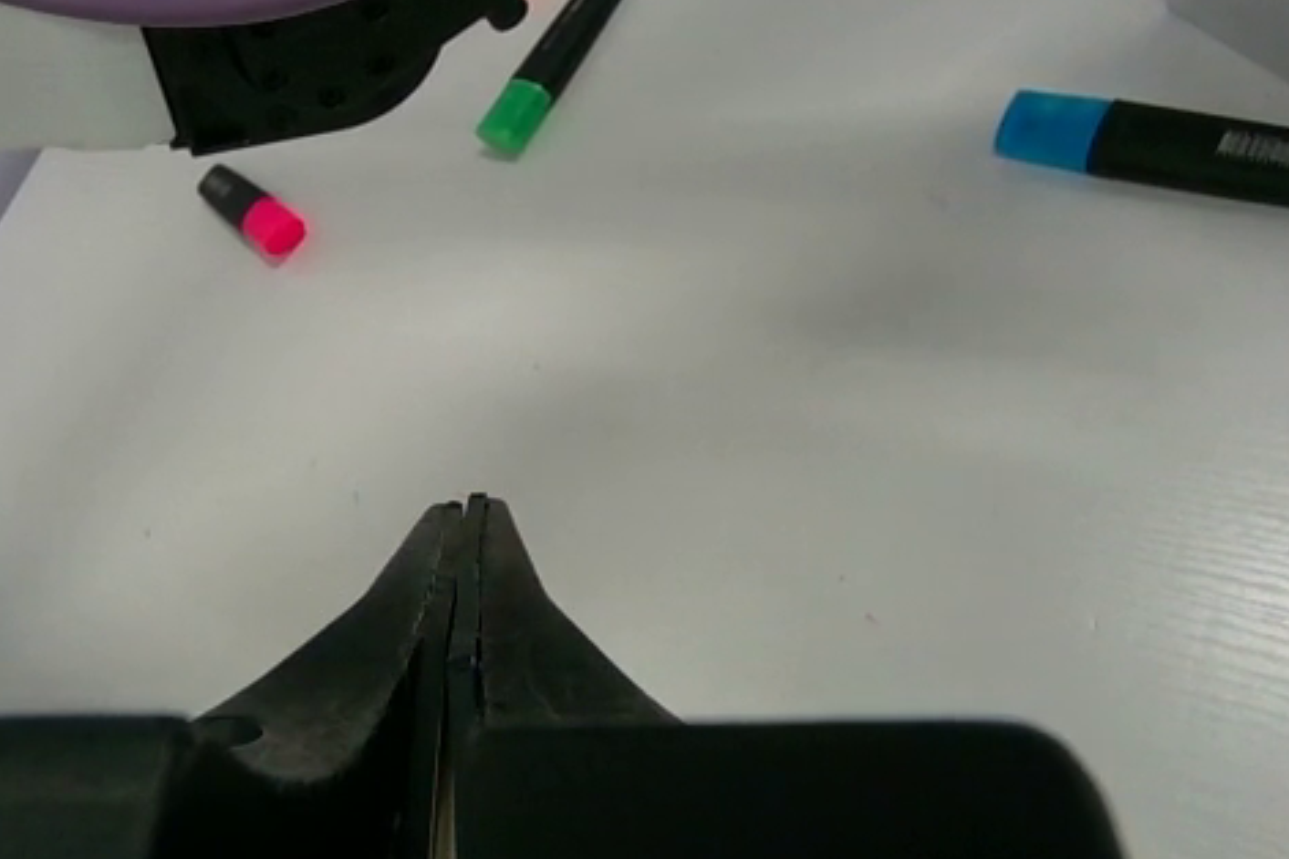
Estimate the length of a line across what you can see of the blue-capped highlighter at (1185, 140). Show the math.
Actual size ≈ 2.5 cm
Opposite edges: (1178, 189), (1190, 113)
Size in the image = sqrt((1190 - 1178)^2 + (189 - 113)^2) = 77 px
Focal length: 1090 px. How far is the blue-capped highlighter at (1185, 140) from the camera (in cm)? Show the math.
Depth = focal length * actual size / size in the image = 1090 * 2.5 / 77 = 35.4 cm
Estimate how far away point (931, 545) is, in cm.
33.8
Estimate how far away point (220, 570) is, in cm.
49.9
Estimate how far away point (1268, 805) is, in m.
0.266
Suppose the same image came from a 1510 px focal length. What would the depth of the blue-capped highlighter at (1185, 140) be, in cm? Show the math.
Depth = focal length * actual size / size in the image = 1510 * 2.5 / 77 = 49.0 cm
